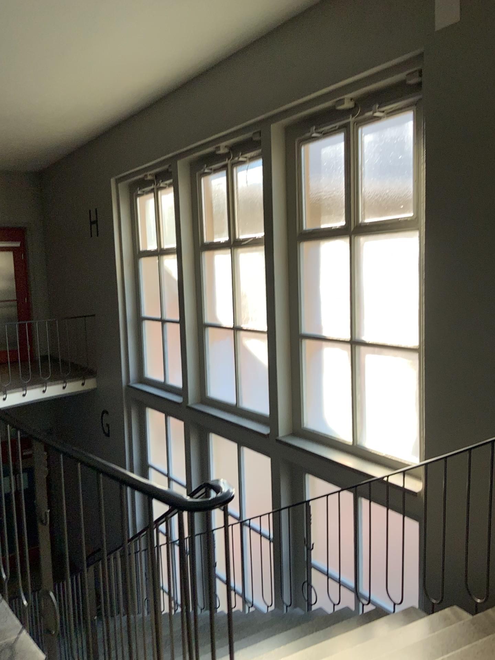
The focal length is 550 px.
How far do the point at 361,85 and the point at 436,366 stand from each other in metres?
1.94

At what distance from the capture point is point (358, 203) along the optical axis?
4.13 metres

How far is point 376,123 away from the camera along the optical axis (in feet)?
12.8

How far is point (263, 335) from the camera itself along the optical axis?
5.00 meters

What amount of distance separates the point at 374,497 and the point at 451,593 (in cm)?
78

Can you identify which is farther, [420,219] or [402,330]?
[402,330]

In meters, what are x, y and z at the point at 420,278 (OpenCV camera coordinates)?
(1.06, -0.31, 3.40)

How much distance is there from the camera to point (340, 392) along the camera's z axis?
444cm

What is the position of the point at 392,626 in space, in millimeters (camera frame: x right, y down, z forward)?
(768, 1599, 2953)

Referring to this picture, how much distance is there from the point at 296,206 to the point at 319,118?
76cm

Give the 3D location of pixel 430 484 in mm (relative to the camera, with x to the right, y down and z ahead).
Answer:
(1131, 973, 3424)

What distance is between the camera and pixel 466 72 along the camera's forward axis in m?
3.05

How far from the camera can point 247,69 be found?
4703 mm

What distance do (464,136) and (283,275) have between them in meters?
2.03

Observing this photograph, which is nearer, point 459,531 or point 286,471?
point 459,531

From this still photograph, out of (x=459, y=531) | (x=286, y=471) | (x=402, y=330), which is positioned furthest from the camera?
(x=286, y=471)

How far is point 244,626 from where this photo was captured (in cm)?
382

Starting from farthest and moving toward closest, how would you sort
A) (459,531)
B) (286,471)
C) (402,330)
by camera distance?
(286,471) > (402,330) > (459,531)

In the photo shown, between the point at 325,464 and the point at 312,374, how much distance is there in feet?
2.56

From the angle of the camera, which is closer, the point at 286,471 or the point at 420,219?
the point at 420,219

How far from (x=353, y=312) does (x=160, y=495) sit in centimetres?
293

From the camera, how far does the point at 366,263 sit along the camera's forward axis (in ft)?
13.7

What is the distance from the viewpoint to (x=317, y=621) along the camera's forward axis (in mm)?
3545
